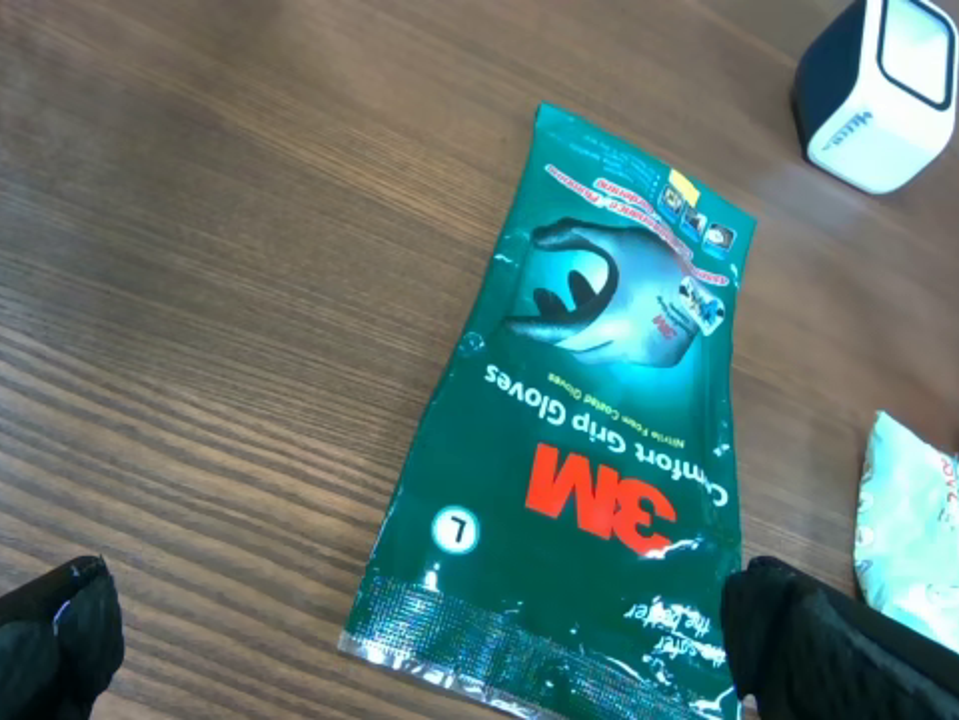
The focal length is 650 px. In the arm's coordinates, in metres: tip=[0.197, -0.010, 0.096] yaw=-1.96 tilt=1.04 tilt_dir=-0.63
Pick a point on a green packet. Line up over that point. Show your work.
Green packet: at (556, 553)
Going straight down, the gripper lands at: (274, 665)
Error right in the picture ≈ 0.089 m
Error up in the picture ≈ 0.038 m
Picture right, in the arm's axes = (cos(yaw), sin(yaw)) = (cos(-1.96), sin(-1.96)) = (-0.379, -0.925)
Picture up, in the arm's axes = (-sin(yaw), cos(yaw)) = (0.925, -0.379)
Move = error right · picture right + error up · picture up = 0.089 · (-0.379, -0.925) + 0.038 · (0.925, -0.379) = (0.001, -0.097) m
Target = tip + move = (0.197, -0.010) + (0.001, -0.097) = (0.198, -0.107) m
Length of the move = √(0.001² + (-0.097)²) = 0.097 m
Lined up before the move (within 0.02 m)? 0.097 ≥ 0.02, so no
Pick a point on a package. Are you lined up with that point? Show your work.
Package: at (938, 561)
Going straight down, the gripper lands at: (274, 665)
Error right in the picture ≈ 0.277 m
Error up in the picture ≈ 0.049 m
Picture right, in the arm's axes = (cos(yaw), sin(yaw)) = (cos(-1.96), sin(-1.96)) = (-0.379, -0.925)
Picture up, in the arm's axes = (-sin(yaw), cos(yaw)) = (0.925, -0.379)
Move = error right · picture right + error up · picture up = 0.277 · (-0.379, -0.925) + 0.049 · (0.925, -0.379) = (-0.060, -0.275) m
Target = tip + move = (0.197, -0.010) + (-0.060, -0.275) = (0.137, -0.285) m
Length of the move = √((-0.060)² + (-0.275)²) = 0.281 m
Lined up (within 0.02 m)? 0.281 ≥ 0.02, so no
